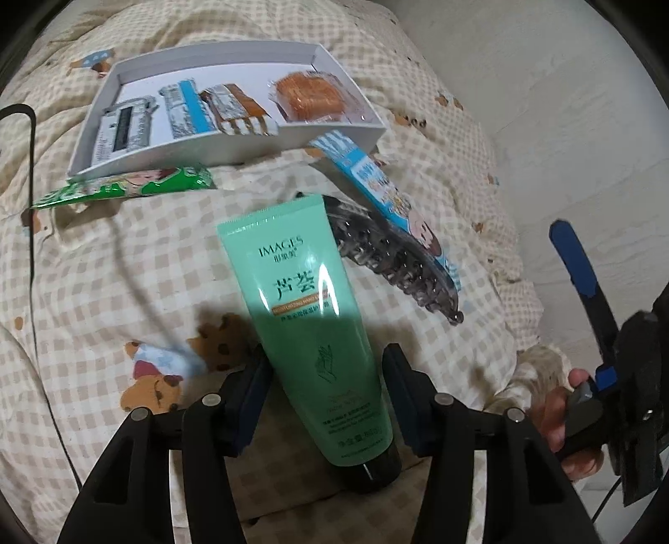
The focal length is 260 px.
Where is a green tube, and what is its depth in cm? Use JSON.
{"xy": [307, 318], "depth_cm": 10.4}
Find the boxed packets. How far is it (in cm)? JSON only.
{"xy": [184, 113], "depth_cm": 16.2}
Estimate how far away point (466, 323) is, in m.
0.154
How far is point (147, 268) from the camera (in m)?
0.101
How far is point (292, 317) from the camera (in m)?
0.103
